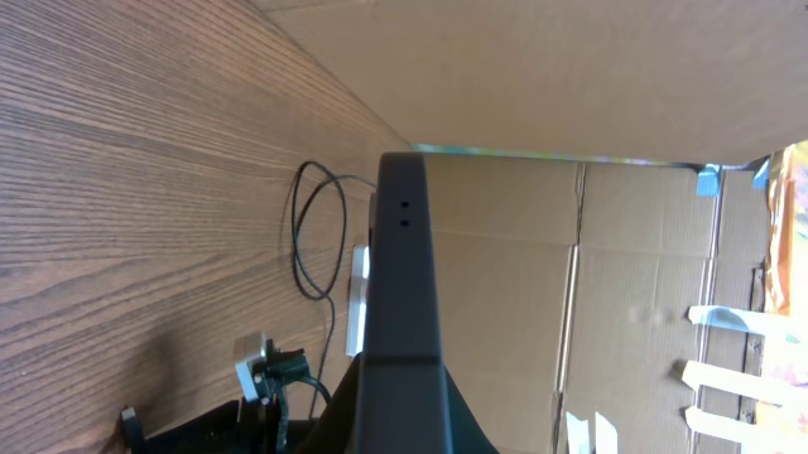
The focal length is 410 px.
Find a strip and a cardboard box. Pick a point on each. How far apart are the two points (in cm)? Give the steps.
Strip: at (702, 373), depth ≈ 98.5 cm
Cardboard box: at (585, 247), depth ≈ 105.6 cm
Gap across the image ≈ 39.8 cm
Depth gap = 105.6 − 98.5 = 7.1 cm
Distance = √(gap across the image² + depth gap²) = √(39.8² + 7.1²) = 40.4 cm
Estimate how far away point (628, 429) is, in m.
1.023
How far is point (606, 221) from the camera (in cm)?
104.5
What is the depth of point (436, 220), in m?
1.150
